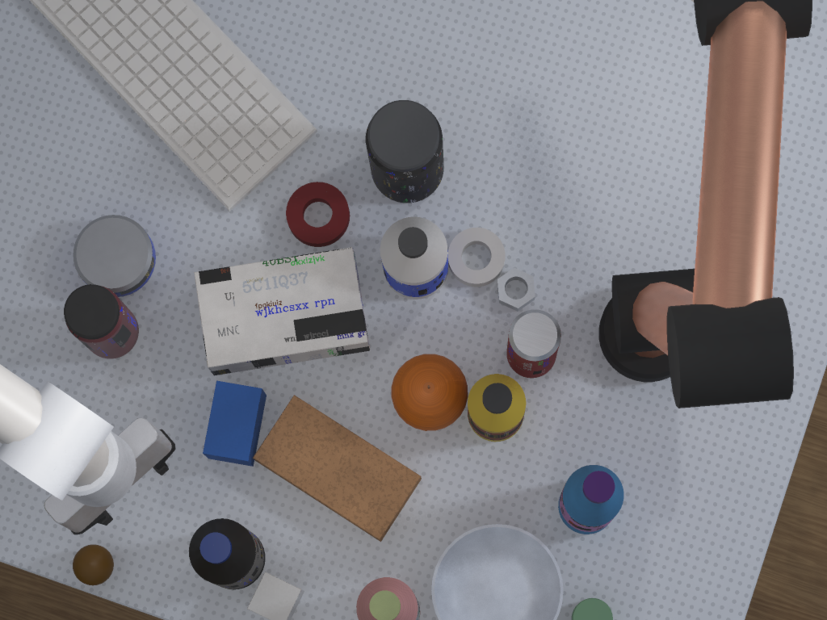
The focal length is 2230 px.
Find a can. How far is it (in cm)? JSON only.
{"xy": [533, 343], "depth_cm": 225.2}
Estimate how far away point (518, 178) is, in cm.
241.8
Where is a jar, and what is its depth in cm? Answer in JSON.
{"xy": [405, 151], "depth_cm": 226.9}
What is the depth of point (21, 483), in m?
2.376
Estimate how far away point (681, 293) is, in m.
2.010
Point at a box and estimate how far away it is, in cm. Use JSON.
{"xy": [281, 311], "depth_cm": 233.7}
